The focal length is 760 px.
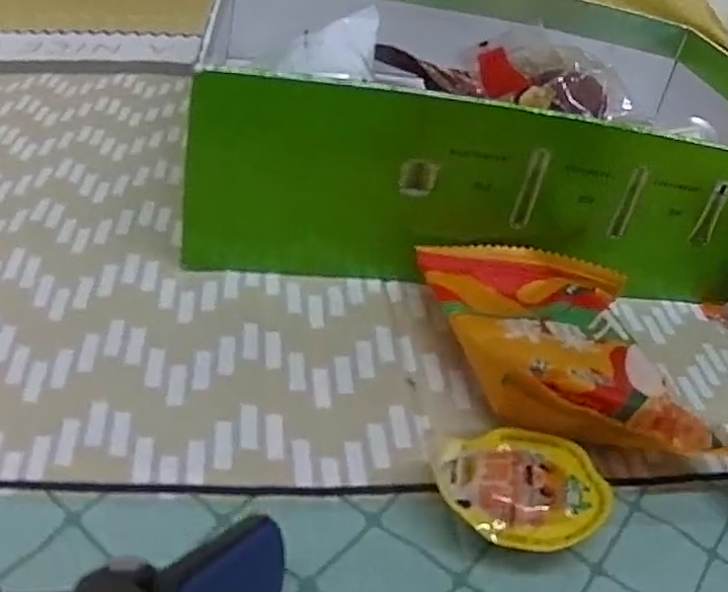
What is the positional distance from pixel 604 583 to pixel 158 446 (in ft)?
0.383

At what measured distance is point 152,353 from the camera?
21.3 cm

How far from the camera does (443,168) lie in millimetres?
234

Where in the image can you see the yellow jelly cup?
[526, 490]

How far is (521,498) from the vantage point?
0.551 feet

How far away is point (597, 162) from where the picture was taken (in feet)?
0.777

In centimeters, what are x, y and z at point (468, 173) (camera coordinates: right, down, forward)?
(3.2, -3.9, 23.5)

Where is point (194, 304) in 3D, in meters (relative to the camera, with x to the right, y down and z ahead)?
(-0.053, 0.002, 0.233)

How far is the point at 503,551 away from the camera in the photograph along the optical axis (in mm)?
173

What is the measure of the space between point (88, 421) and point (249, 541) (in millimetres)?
82

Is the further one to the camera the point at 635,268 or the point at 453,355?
the point at 635,268

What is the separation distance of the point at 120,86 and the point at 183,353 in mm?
206

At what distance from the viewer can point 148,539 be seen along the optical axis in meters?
0.162

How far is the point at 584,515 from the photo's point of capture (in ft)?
0.547

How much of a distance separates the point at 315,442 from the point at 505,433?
4.9 centimetres

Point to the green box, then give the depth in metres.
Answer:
[500,186], 0.239 metres

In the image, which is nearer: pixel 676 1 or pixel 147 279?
pixel 147 279

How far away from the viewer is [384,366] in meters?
0.223
